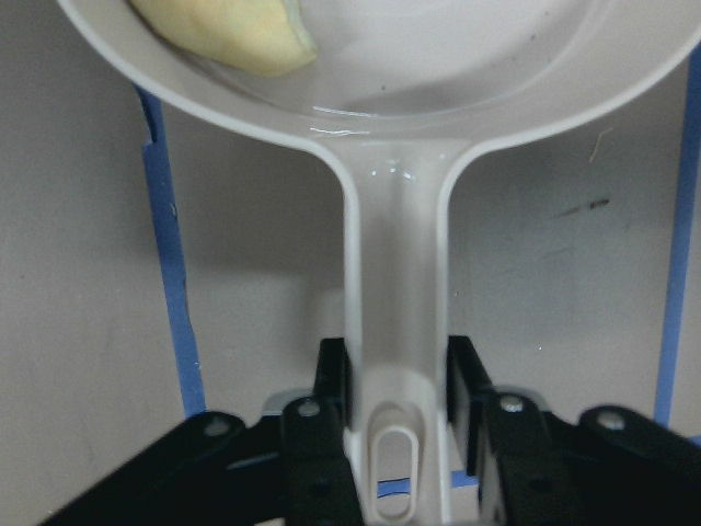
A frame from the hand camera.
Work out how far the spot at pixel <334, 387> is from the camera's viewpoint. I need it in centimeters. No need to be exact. The spot at pixel <334, 387> sits about 12 cm away.
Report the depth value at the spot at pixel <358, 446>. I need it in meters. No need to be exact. It's roughly 0.14 m from the lens.
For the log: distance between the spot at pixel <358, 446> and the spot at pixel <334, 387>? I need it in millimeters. Close to 30 mm.
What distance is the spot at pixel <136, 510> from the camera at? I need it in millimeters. The spot at pixel <136, 510> sits about 81 mm away.
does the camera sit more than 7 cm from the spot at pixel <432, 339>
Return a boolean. True
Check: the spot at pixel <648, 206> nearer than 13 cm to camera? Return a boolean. False
